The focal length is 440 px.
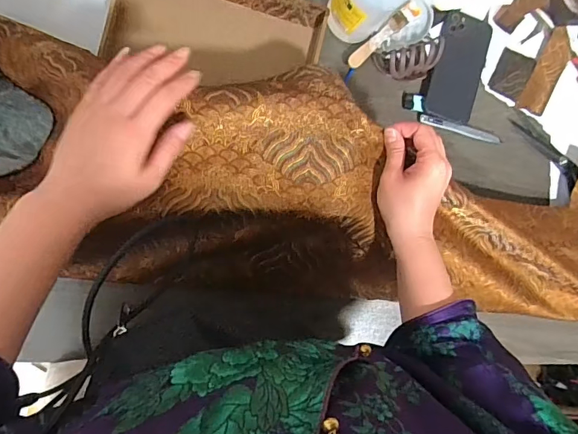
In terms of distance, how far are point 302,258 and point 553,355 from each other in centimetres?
53.7

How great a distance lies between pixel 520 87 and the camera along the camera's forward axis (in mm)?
707

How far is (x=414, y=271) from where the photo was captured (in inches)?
17.01

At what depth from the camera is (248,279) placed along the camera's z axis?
20.69 inches

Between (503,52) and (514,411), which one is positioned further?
(503,52)

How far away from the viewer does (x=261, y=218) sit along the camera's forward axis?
45.7cm

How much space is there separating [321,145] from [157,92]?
0.17 m

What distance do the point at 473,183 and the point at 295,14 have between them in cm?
39.5

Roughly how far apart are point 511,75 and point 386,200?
420 millimetres

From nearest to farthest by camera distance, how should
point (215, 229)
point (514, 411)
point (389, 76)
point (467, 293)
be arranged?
point (514, 411) → point (215, 229) → point (467, 293) → point (389, 76)

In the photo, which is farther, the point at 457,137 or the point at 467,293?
the point at 457,137

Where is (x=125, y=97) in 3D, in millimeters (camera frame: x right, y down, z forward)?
(-132, -96, 359)

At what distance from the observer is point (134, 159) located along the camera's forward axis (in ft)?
1.20

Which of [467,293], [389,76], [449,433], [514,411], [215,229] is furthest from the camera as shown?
[389,76]

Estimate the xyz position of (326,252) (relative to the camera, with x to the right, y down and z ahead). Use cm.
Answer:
(4.3, 4.1, 50.7)

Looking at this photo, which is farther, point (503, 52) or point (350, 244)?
point (503, 52)

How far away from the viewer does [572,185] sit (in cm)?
71.5

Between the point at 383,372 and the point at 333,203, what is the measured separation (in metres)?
0.20

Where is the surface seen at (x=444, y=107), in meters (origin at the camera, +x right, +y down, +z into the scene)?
(0.245, -0.172, 0.682)

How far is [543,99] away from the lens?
70.0 centimetres

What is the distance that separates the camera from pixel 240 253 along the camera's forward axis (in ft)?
1.63

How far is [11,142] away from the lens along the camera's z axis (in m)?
0.57

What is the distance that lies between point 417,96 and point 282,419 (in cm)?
55.3
